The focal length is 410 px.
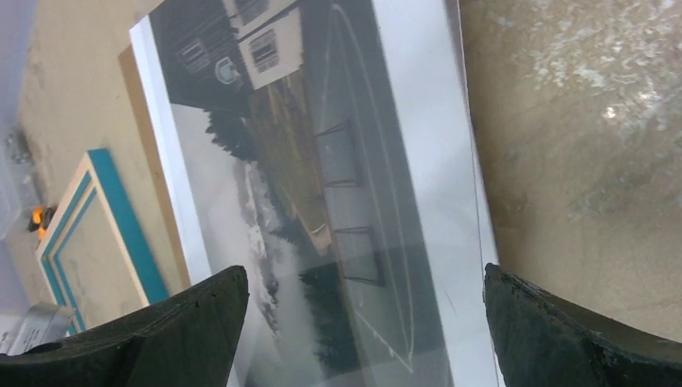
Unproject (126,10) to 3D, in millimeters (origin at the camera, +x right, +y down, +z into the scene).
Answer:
(-185, -157, 369)

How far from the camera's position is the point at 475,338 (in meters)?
0.197

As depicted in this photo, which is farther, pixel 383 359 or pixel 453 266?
pixel 383 359

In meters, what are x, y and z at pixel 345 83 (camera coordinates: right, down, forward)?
(0.003, -0.059, 0.224)

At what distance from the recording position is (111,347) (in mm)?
74

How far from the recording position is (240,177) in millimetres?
304

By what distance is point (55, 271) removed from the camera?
2.157 ft

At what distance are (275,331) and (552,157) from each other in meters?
0.233

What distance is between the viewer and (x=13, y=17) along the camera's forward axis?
20.39 inches

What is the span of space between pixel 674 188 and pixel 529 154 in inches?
2.08

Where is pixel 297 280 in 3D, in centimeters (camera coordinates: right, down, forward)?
(-2.9, 5.9, 28.2)

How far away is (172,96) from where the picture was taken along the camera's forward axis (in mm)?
342

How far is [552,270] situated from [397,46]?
0.126 metres

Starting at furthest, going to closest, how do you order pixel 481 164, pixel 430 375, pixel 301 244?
pixel 301 244, pixel 430 375, pixel 481 164

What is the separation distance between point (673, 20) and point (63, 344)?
0.637ft

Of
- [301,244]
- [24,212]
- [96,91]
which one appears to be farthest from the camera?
[24,212]

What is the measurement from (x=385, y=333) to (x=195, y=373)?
152mm

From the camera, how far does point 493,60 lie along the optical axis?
0.174 metres

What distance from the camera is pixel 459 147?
18.6 centimetres

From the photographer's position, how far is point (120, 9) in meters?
0.375

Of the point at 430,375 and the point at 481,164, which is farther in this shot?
the point at 430,375

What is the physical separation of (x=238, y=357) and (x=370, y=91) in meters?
0.260

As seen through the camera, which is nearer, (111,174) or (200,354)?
(200,354)
